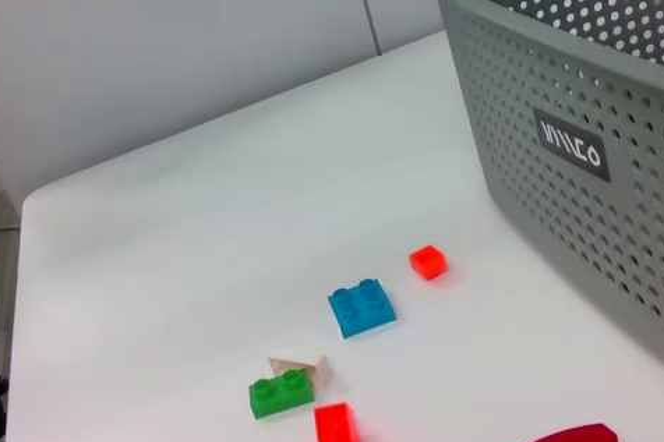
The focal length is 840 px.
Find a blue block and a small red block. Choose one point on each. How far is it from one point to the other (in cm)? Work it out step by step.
Blue block: pixel (363, 307), depth ~ 48.3 cm
Small red block: pixel (335, 421), depth ~ 38.7 cm
Offset across the image ~ 3.7 cm
Depth offset = 48.3 - 38.7 = 9.6 cm
Total distance = sqrt(offset across the image**2 + depth offset**2) = sqrt(3.7**2 + 9.6**2) = 10.3 cm
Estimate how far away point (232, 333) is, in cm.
51.3
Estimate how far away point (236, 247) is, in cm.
60.6
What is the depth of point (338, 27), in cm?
86.8
